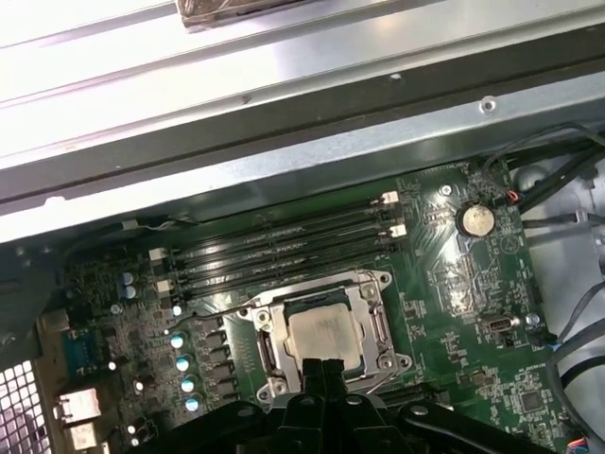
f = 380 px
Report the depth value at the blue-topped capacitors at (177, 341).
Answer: The blue-topped capacitors at (177, 341) sits about 23.7 cm away.
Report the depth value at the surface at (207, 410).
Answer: The surface at (207, 410) sits about 24.4 cm away.
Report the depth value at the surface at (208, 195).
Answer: The surface at (208, 195) sits about 10.3 cm away.
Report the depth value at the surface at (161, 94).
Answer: The surface at (161, 94) sits about 27.1 cm away.
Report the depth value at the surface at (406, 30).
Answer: The surface at (406, 30) sits about 27.0 cm away.
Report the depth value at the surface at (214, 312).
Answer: The surface at (214, 312) sits about 24.5 cm away.
